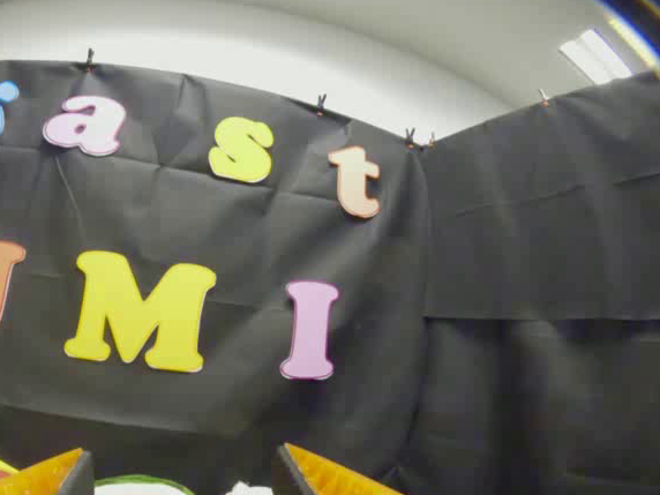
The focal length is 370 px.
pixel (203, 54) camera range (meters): 1.195
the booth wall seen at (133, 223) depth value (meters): 0.879
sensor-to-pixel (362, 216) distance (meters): 1.270
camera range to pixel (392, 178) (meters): 1.393
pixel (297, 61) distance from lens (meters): 1.399
